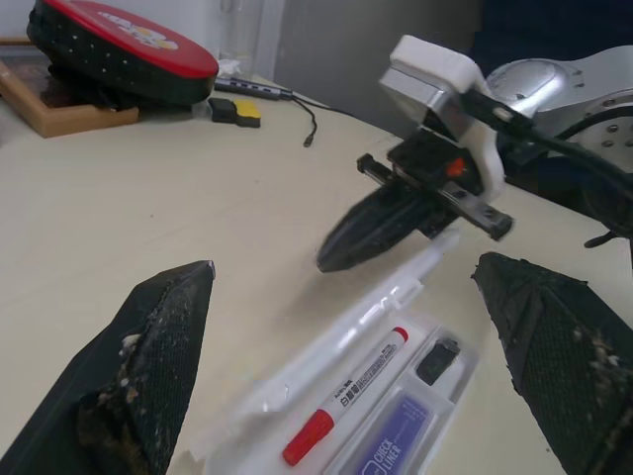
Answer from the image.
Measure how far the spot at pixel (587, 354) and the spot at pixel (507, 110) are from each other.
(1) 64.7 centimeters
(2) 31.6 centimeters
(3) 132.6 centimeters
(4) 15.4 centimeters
4
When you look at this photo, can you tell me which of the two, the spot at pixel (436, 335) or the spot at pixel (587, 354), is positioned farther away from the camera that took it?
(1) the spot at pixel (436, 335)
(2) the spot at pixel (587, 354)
1
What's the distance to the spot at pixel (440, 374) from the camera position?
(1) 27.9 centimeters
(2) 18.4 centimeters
1
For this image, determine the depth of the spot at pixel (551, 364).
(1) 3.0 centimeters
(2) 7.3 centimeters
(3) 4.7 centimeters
2
